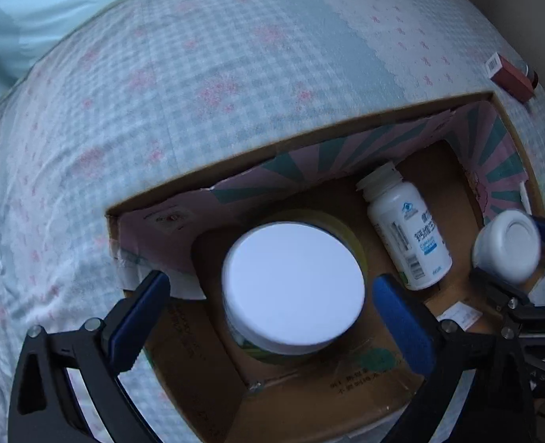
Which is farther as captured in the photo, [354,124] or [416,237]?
[416,237]

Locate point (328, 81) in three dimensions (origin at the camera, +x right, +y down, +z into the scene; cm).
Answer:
(6.3, -15.3, 23.0)

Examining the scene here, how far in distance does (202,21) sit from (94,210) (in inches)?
11.56

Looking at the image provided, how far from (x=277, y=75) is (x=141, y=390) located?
36.8cm

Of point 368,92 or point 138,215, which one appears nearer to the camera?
point 138,215

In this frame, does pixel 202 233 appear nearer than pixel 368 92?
Yes

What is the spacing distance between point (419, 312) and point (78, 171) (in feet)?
1.083

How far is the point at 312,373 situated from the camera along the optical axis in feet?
0.558

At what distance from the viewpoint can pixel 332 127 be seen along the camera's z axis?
0.393ft

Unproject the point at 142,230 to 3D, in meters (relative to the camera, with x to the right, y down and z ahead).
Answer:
(-0.080, 0.007, 0.134)

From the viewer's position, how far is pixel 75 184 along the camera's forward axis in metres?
0.212

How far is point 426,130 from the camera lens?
154 millimetres

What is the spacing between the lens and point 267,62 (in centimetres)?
23.4

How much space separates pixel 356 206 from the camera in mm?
198

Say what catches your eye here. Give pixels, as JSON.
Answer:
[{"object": "white-lidded jar", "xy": [294, 288]}, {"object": "tape roll", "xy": [345, 231]}]

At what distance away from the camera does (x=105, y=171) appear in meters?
0.214

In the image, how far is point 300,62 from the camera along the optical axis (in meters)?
0.234

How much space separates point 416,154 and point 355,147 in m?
0.108
